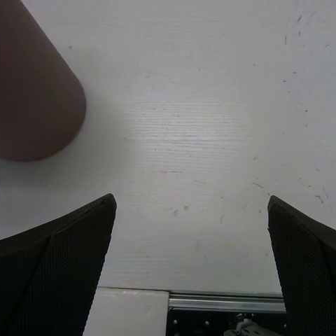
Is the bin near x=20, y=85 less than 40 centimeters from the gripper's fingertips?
yep
